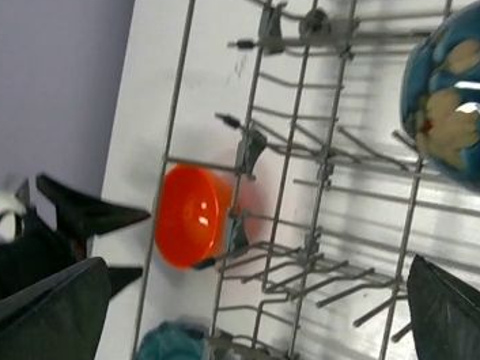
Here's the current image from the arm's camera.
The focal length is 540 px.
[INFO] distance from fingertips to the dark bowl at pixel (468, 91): 18.3 centimeters
